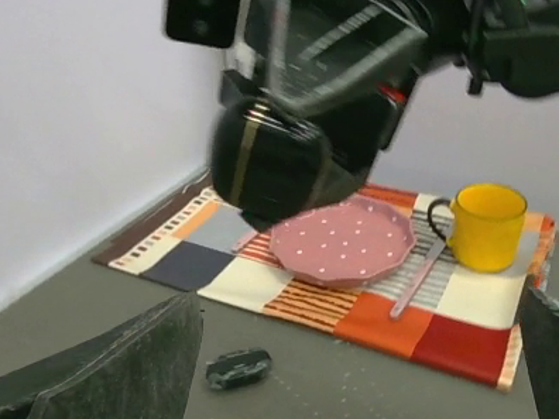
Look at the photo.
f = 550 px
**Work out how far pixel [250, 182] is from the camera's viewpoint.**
Around 0.213 m.

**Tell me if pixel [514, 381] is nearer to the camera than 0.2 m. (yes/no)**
no

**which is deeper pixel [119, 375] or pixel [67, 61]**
It would be pixel [67, 61].

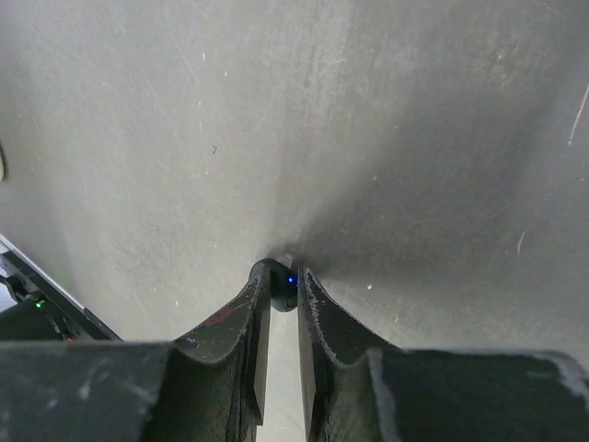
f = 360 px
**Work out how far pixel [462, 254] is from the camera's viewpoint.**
Around 0.112 m.

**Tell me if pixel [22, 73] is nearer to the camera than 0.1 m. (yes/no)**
no

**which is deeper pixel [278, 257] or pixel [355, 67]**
It would be pixel [278, 257].

